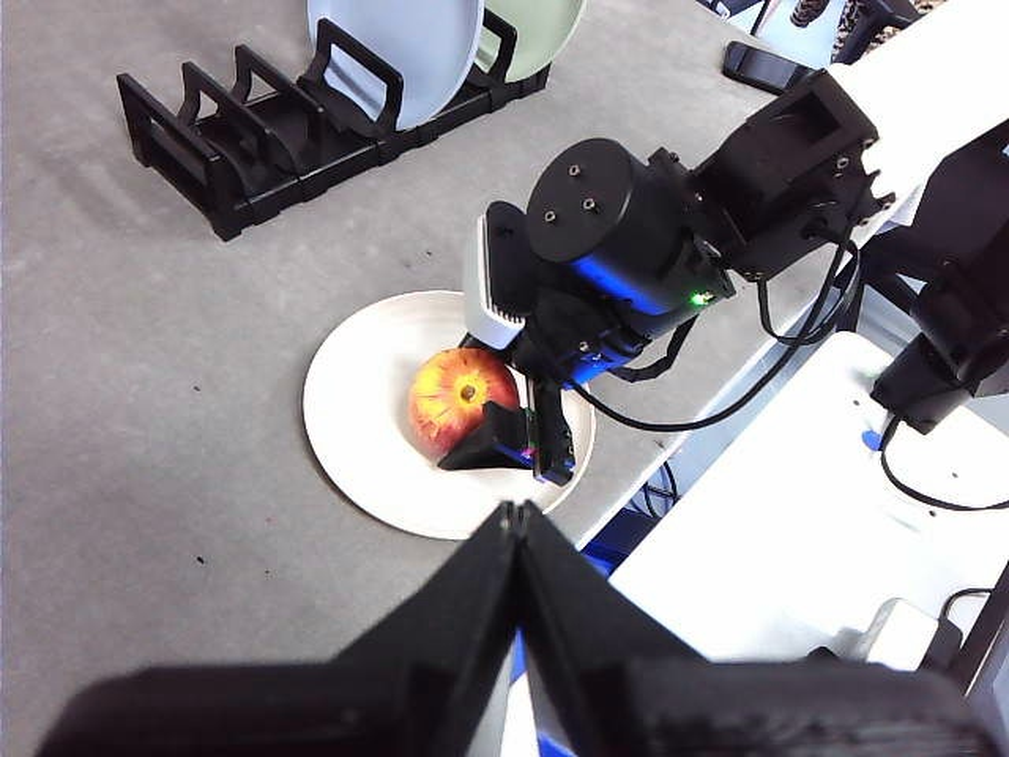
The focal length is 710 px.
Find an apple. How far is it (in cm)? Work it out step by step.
Location: (461, 379)
Edges: (430, 358), (476, 426)
Size in the image = sqrt((476 - 430)^2 + (426 - 358)^2) = 82 px
Real size: about 5.5 cm
Distance from the camera = focal length * real size / size in the image = 710 * 5.5 / 82 = 47.6 cm
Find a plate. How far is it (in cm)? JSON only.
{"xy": [366, 363], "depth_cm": 50.7}
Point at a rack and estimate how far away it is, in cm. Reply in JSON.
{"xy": [268, 153], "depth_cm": 56.4}
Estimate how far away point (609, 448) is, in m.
0.518
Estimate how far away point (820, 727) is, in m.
0.052
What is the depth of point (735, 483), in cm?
52.3
